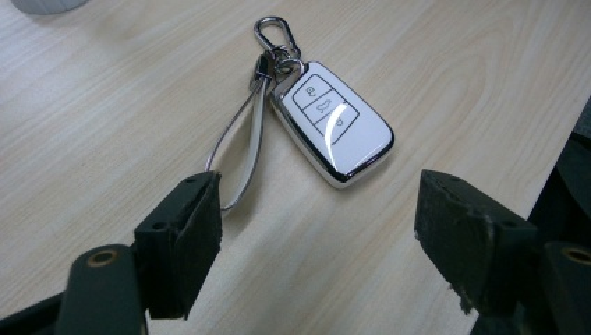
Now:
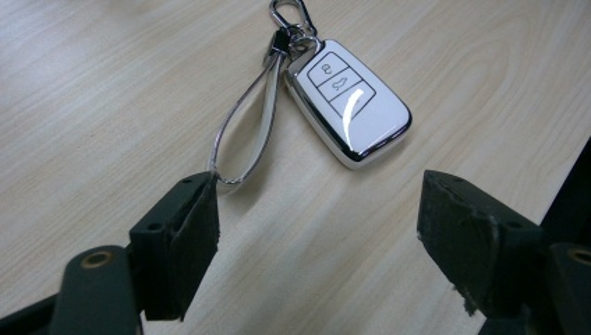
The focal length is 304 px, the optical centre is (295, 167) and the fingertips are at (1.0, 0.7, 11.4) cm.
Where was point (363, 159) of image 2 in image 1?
[348, 180]
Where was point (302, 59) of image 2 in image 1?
[288, 81]
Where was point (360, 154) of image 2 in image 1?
[345, 174]
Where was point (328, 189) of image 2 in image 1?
[316, 209]
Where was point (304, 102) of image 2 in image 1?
[290, 125]
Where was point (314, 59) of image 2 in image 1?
[299, 81]
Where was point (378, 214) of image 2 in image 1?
[365, 232]
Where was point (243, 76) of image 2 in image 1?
[230, 98]
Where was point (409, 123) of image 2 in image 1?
[391, 142]
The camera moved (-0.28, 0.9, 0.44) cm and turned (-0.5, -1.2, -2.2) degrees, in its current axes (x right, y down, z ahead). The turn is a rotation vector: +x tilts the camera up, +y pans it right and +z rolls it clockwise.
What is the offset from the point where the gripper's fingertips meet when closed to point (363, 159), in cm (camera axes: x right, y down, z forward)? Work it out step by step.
Same point in image 1: (348, 180)
Lens distortion: small
Without the rotation = (348, 180) rotated by (0.5, 1.2, 2.2) degrees = (354, 180)
Disparity in y = 180 − 159 = 21 px
Pixels from centre = 180 − 167 = 13 px
Depth = (focal length × move down − pixels from centre × move ahead) / disparity = (304 × 0.9 − 13 × 0.44) / 21 = (273.6 − 5.72) / 21 = 267.88 / 21 = 12.8 cm
Right of the camera = (x − centre x) × depth / focal length = (363 − 295) × 12.8 / 304 = 2.9 cm
Down from the camera = (y − centre y) × depth / focal length = (159 − 167) × 12.8 / 304 = -0.3 cm
Offset = (right, down, depth) − fingertips = (2.9, -0.3, 12.8) − (1.0, 0.7, 11.4) = (1.9, -1.0, 1.4) cm
Between the fingers? no
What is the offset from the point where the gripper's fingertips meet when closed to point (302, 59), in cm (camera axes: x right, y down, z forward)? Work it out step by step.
Same point in image 1: (288, 81)
Lens distortion: small
Without the rotation = (288, 81) rotated by (0.5, 1.2, 2.2) degrees = (298, 78)
Disparity in y = 78 − 59 = 19 px
Pixels from centre = 78 − 167 = -89 px
Depth = (focal length × move down − pixels from centre × move ahead) / disparity = (304 × 0.9 − (-89) × 0.44) / 19 = (273.6 − (-39.16)) / 19 = 312.76 / 19 = 16.5 cm
Right of the camera = (x − centre x) × depth / focal length = (302 − 295) × 16.5 / 304 = 0.4 cm
Down from the camera = (y − centre y) × depth / focal length = (59 − 167) × 16.5 / 304 = -5.9 cm
Offset = (right, down, depth) − fingertips = (0.4, -5.9, 16.5) − (1.0, 0.7, 11.4) = (-0.6, -6.6, 5.1) cm
Between the fingers? no
